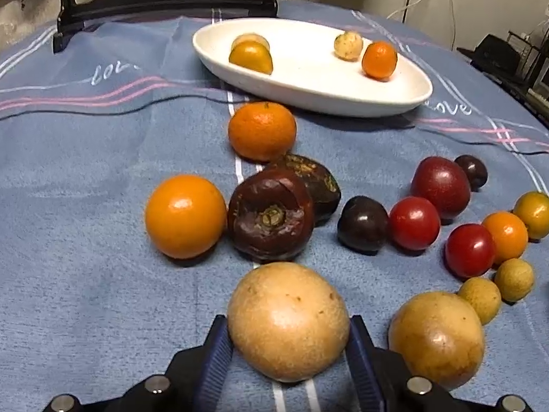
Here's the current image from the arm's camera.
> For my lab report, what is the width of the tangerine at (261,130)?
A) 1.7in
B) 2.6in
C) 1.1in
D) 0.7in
A)
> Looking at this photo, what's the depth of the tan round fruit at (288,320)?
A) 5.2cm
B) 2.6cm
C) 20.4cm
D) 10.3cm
D)
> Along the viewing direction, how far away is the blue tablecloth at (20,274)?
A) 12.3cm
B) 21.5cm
A)
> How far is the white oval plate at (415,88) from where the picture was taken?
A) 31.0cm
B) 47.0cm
A)
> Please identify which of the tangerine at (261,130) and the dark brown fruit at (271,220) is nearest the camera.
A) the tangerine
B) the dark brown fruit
B)
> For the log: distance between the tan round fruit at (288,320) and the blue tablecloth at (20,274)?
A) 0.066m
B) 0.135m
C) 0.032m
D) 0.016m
B)
